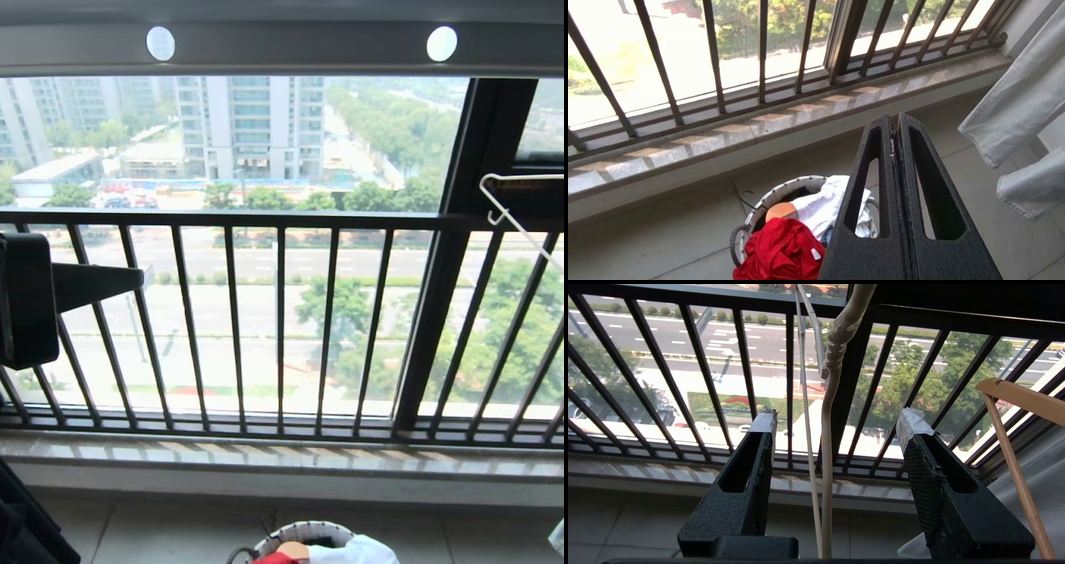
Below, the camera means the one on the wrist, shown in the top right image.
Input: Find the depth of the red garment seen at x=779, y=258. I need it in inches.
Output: Approximately 37.5in
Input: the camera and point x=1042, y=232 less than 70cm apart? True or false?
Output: False
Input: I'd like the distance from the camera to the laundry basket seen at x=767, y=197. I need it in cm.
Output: Approximately 112.8cm
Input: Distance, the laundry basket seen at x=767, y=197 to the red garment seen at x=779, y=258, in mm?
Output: Approximately 222mm
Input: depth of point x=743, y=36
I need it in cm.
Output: Approximately 108.3cm
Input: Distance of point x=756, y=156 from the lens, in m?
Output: Approximately 1.399m
